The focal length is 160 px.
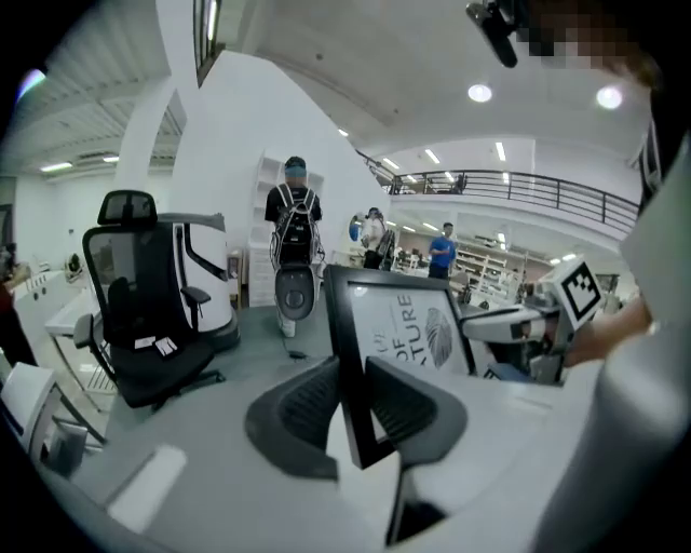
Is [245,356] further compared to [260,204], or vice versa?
[260,204]

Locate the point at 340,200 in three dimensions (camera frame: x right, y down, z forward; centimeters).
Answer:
(-18.6, -136.5, 270.5)

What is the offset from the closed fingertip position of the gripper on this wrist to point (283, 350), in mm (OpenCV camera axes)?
(-510, 490, 981)

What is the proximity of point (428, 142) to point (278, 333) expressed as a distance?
6684mm

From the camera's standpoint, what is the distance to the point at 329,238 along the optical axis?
2.850m

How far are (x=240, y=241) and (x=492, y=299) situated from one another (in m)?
5.891

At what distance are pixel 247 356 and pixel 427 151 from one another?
7.309 meters

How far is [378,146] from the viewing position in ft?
17.259

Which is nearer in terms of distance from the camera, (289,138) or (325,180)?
(289,138)

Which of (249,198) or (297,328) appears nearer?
(297,328)

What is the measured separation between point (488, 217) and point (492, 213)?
0.592 feet

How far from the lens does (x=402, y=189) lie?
5.185 metres

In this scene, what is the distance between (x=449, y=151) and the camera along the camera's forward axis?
14.210 feet

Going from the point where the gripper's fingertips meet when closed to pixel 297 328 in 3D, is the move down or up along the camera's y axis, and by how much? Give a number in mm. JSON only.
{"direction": "down", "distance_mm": 420}

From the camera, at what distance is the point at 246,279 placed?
1.901 m

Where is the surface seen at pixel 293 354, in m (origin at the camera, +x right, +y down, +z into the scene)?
(-0.422, 0.565, 1.078)

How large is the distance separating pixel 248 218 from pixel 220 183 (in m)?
0.597

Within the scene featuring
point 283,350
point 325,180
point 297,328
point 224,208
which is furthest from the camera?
point 325,180

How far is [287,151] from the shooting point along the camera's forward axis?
1.848 metres

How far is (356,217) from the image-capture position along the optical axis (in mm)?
3105

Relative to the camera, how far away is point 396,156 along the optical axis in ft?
18.342

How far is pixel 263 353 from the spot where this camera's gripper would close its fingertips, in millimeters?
1177

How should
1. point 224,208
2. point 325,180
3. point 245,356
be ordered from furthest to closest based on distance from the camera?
point 325,180 > point 224,208 > point 245,356

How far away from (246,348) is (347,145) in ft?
10.469

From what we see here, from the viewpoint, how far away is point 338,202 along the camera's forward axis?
269.6cm

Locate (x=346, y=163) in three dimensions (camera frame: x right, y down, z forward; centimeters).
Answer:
(-9.0, -198.8, 249.1)
